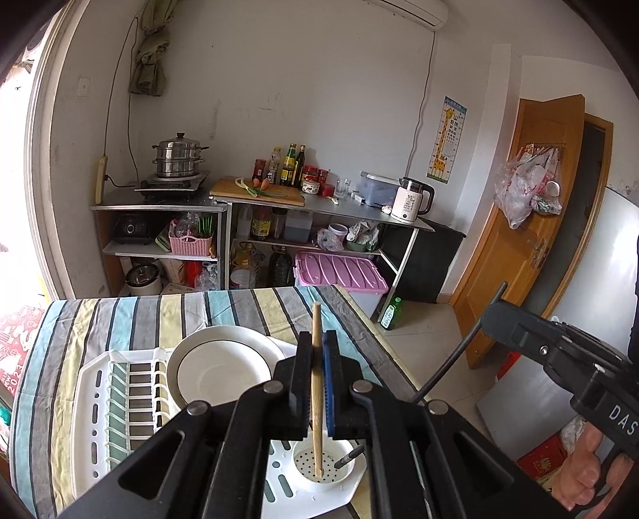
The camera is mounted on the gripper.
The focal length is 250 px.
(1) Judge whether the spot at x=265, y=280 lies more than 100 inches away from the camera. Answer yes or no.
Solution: No.
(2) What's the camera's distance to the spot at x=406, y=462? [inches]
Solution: Approx. 1.8 inches.
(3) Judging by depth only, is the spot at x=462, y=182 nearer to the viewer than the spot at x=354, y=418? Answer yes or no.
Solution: No.
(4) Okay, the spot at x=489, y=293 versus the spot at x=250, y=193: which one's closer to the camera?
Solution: The spot at x=250, y=193.
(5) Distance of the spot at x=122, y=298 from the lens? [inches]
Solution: Approx. 15.8 inches.
